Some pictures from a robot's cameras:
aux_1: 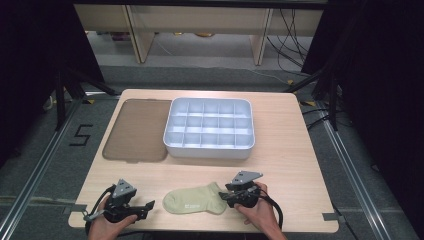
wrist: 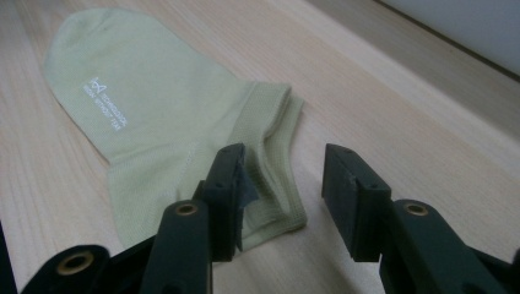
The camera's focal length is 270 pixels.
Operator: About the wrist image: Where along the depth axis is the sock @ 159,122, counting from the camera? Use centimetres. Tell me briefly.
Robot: I'd say 13.7 centimeters.
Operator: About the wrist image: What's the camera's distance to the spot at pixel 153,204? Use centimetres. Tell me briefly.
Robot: Roughly 10.1 centimeters from the viewpoint.
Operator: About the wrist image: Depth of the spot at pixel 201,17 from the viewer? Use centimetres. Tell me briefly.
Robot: Maybe 18.4 centimeters.
